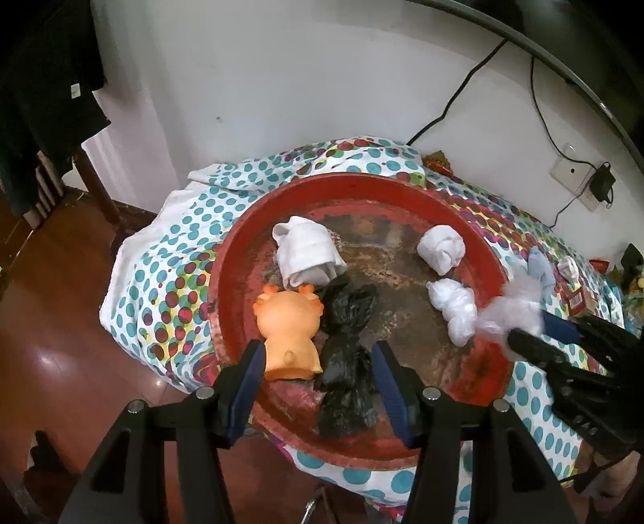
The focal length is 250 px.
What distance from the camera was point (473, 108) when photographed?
0.28 m

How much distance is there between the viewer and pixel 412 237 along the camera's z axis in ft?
0.98

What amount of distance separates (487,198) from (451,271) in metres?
0.24

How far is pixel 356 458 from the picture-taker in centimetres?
13.8

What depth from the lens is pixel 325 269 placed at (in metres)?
0.23

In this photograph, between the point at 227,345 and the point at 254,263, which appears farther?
the point at 254,263

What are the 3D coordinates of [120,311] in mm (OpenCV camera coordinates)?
(-346, 58, 331)

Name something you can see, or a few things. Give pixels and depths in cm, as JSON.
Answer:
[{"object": "red tray", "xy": [226, 258], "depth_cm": 21.7}, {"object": "orange toy", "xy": [288, 331], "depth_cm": 18.3}, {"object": "rolled white cloth", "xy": [306, 252], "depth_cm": 21.3}, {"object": "black bag", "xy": [346, 355], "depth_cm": 18.5}]

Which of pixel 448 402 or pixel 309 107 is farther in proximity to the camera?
pixel 309 107

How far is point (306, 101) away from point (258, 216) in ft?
1.03

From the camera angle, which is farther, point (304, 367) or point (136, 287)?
point (136, 287)

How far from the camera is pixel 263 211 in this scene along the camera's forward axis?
0.26m

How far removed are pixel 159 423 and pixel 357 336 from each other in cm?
17.1

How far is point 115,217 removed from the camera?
2.199ft

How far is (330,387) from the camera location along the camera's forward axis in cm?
17.6

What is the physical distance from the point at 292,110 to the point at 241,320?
0.43 m

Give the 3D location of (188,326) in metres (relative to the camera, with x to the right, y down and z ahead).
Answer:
(-0.192, 0.071, 0.330)

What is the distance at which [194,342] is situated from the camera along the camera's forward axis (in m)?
0.31
